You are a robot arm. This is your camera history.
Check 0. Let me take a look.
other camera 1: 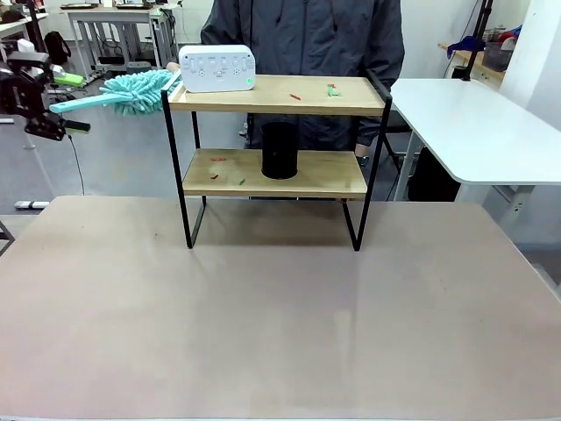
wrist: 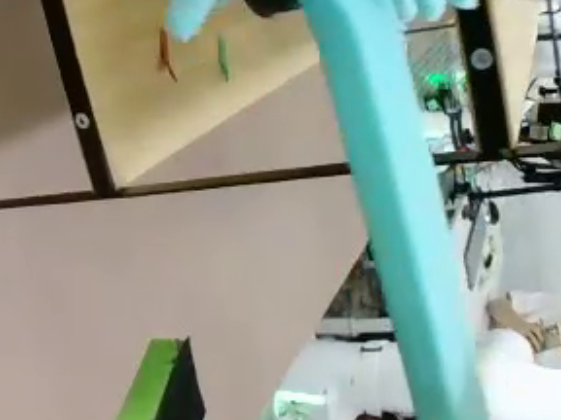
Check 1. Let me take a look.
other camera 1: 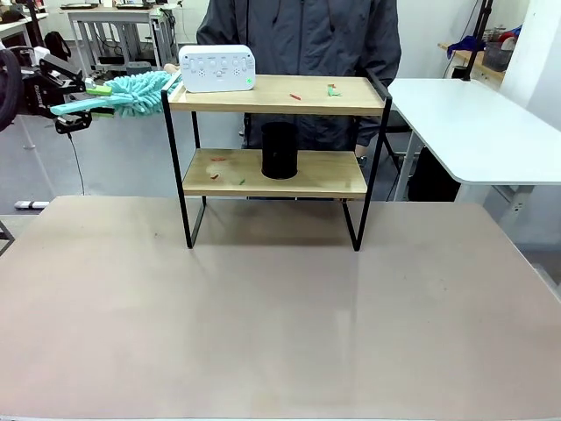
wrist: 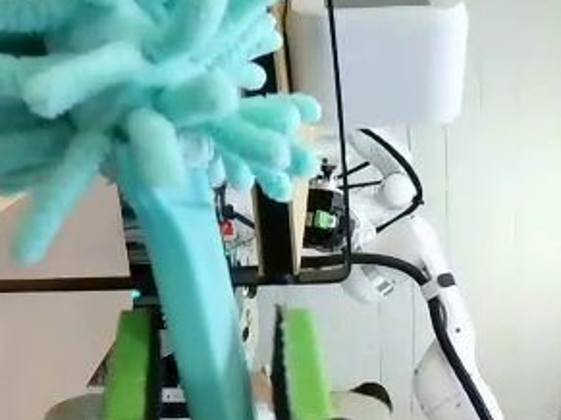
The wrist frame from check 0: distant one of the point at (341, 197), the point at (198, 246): The point at (341, 197)
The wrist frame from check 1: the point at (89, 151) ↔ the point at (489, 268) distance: 391.2 centimeters
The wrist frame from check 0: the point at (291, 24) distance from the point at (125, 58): 21.5 centimeters
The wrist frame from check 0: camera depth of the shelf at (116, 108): 32.6 centimeters
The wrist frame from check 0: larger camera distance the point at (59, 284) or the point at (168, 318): The point at (168, 318)
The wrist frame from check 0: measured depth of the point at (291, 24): 52.0 centimeters
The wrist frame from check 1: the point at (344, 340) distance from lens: 398.1 centimeters
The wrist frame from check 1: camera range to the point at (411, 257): 115.3 centimeters
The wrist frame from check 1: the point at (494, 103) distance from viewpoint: 352.5 centimeters
